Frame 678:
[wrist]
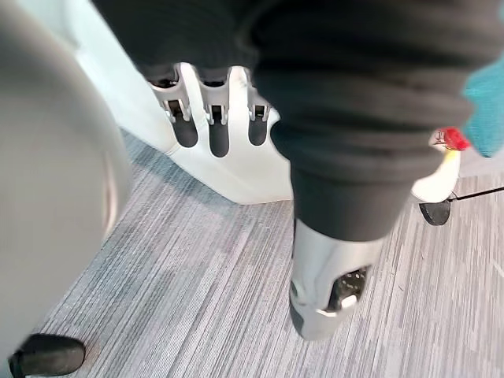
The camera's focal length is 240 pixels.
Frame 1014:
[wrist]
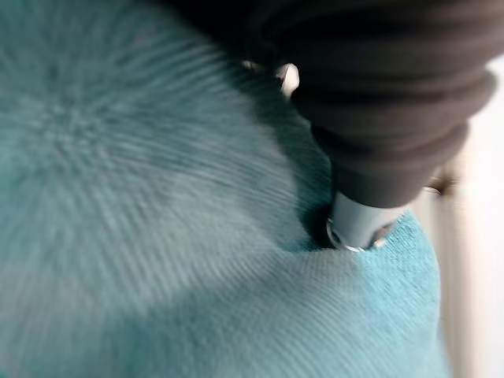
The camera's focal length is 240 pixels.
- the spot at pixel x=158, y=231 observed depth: 75 mm
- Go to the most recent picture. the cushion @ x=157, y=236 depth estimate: 75 mm
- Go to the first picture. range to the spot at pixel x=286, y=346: 725 mm
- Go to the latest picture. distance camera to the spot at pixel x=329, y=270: 95 mm
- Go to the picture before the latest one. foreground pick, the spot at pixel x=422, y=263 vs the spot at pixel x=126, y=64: the spot at pixel x=126, y=64
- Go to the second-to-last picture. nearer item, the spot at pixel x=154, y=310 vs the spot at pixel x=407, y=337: the spot at pixel x=154, y=310
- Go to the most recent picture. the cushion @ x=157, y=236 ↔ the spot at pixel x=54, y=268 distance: 26 mm
